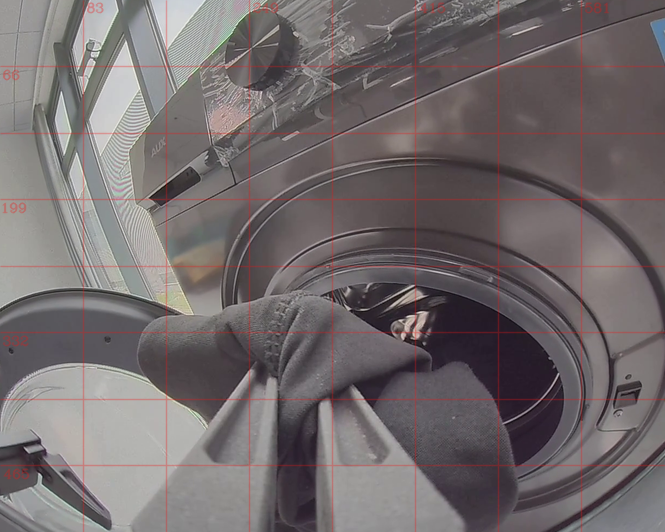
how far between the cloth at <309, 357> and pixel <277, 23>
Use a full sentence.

Going straight from the cloth at <309, 357> to pixel <277, 23> covers 7.9 inches.

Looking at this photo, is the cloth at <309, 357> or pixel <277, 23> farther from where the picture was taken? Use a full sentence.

Of the cloth at <309, 357> and pixel <277, 23>, the more distant from the viewpoint is pixel <277, 23>.

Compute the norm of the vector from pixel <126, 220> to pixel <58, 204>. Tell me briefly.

From pixel <126, 220> to pixel <58, 204> it is 64.8 inches.

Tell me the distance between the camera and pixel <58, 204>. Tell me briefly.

Looking through the camera, pixel <58, 204> is about 91.3 inches away.

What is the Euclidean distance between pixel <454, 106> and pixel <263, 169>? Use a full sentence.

Measured point to point, pixel <454, 106> and pixel <263, 169> are 5.8 inches apart.

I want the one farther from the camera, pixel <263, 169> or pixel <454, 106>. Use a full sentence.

In terms of distance to the camera, between pixel <263, 169> and pixel <454, 106> the larger belongs to pixel <263, 169>.

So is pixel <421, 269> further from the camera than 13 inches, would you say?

No

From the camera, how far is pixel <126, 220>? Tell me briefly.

Pixel <126, 220> is at a depth of 73.9 inches.

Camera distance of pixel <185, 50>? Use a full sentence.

From where the picture was taken, pixel <185, 50> is about 37.1 inches away.

